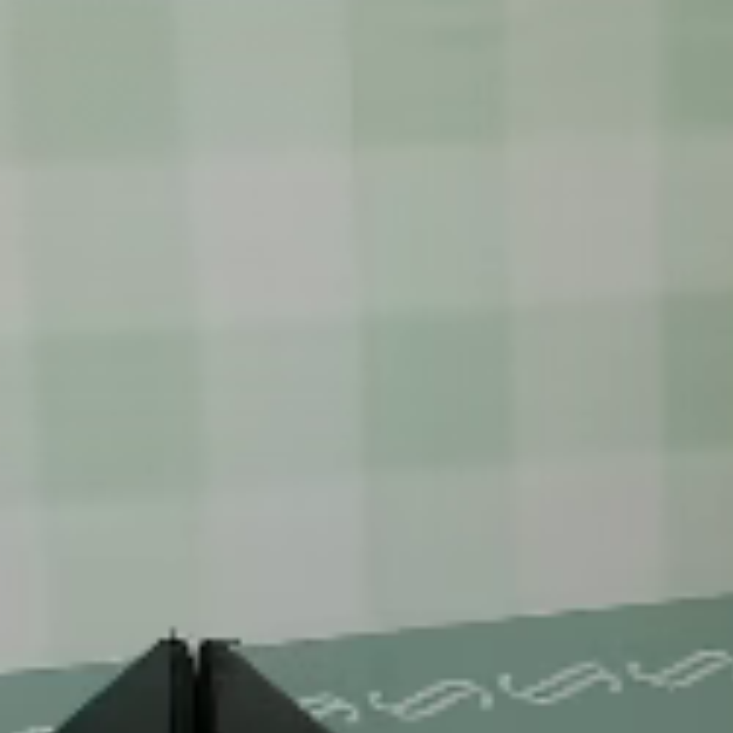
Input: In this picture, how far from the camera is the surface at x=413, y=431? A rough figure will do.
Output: The surface at x=413, y=431 sits about 35 cm away.
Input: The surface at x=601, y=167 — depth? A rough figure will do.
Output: It's about 36 cm away.
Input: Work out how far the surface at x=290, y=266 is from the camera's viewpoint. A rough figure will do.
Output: Looks like 34 cm.
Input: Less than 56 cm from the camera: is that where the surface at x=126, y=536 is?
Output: yes
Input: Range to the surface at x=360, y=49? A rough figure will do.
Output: The surface at x=360, y=49 sits about 34 cm away.
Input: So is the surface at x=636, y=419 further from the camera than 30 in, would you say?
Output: no
